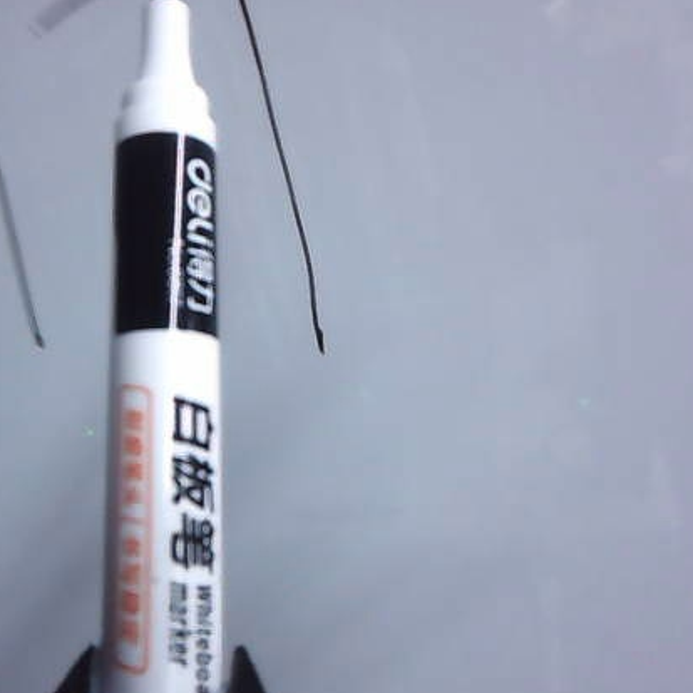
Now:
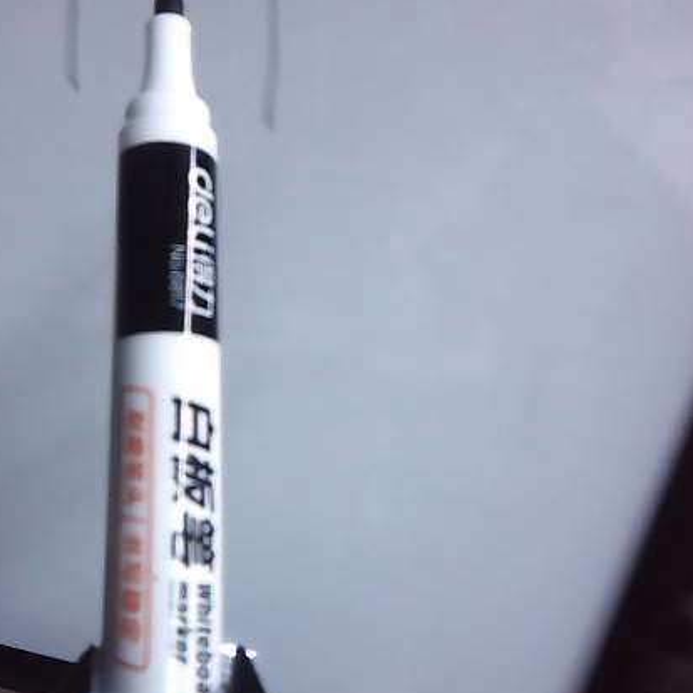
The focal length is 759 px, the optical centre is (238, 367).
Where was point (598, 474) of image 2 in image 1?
out of view
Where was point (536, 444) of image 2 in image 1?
out of view
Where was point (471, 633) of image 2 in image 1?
out of view
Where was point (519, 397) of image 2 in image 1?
out of view
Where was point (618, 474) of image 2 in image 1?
out of view
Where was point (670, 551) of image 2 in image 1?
out of view
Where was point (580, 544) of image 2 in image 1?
out of view
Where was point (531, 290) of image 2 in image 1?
out of view
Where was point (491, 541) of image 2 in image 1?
out of view
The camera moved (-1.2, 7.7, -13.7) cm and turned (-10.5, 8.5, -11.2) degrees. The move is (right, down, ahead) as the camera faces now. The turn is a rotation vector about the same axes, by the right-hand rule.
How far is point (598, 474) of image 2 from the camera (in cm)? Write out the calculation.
Match in image 1: out of view, so can't triangulate
Depth ≈ 43.2 cm
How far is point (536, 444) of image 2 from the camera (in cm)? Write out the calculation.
Match in image 1: out of view, so can't triangulate
Depth ≈ 43.3 cm
